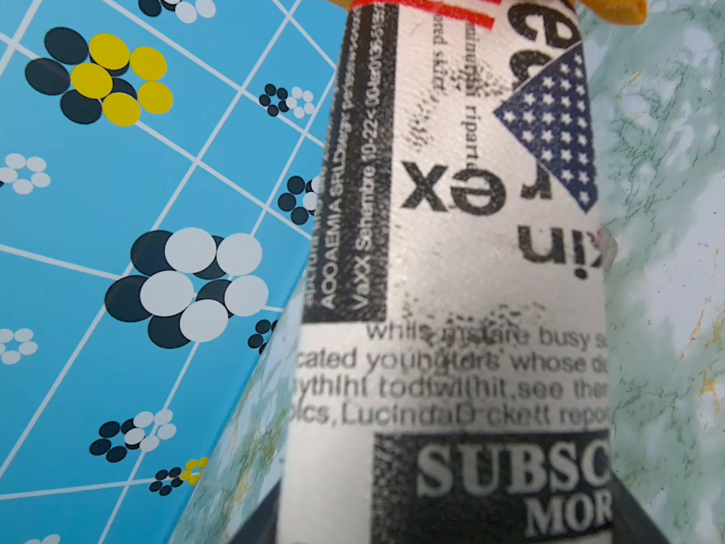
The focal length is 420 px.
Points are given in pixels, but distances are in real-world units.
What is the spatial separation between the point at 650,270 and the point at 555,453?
0.235 meters

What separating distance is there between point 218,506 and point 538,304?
0.599m

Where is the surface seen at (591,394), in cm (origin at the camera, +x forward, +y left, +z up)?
(6.7, -3.9, -2.0)

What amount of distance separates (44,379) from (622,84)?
0.669 meters

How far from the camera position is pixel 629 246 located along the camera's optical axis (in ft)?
0.836

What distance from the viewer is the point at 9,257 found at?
0.514 meters

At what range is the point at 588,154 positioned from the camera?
0.077 meters

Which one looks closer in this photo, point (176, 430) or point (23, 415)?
point (23, 415)

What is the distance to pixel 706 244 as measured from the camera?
218 millimetres

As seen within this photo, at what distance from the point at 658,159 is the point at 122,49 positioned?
0.545 metres

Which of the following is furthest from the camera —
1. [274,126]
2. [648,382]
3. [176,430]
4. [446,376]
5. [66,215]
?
[176,430]

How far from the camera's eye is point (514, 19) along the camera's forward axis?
8.3cm

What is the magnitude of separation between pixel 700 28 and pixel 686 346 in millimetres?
225

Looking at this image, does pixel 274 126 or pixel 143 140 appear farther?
pixel 274 126

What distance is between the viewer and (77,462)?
60.4 centimetres

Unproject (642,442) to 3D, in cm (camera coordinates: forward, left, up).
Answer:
(21.7, -15.8, -9.1)

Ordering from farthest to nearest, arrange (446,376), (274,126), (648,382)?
(274,126) > (648,382) > (446,376)

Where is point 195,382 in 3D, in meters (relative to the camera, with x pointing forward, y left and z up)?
(0.645, 0.220, -0.139)

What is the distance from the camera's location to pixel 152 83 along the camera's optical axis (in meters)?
0.521

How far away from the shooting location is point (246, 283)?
0.639m

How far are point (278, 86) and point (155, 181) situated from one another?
0.188 meters

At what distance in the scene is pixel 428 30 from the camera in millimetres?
83

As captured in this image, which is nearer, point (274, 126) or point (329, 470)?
point (329, 470)
